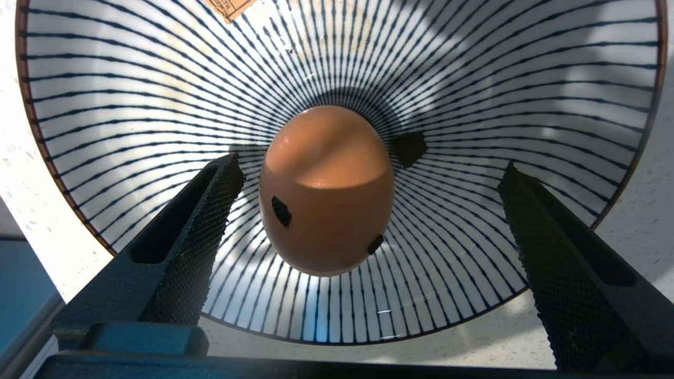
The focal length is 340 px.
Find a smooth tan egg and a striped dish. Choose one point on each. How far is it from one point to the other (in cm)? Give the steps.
Smooth tan egg: pixel (326, 191), depth ~ 9.5 cm
Striped dish: pixel (105, 79), depth ~ 10.8 cm
Offset across the image ~ 8.0 cm
Depth offset = 10.8 - 9.5 = 1.3 cm
Distance = sqrt(offset across the image**2 + depth offset**2) = sqrt(8.0**2 + 1.3**2) = 8.1 cm
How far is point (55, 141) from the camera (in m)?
0.10
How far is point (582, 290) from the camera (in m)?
0.08
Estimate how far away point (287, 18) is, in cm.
10.7
